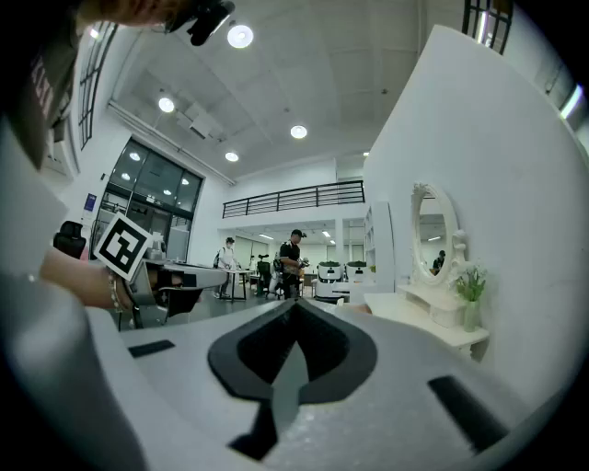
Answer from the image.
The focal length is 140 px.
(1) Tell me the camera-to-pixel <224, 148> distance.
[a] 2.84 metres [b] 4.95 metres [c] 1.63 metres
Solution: b
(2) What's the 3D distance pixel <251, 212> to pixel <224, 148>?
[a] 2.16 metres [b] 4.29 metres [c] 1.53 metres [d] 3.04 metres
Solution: d
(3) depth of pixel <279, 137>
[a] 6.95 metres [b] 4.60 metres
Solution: b
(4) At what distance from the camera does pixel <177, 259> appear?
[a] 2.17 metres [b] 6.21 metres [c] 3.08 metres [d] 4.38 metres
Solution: d
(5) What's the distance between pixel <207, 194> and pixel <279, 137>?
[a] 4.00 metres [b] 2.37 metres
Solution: a
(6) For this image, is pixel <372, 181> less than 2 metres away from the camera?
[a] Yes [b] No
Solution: b
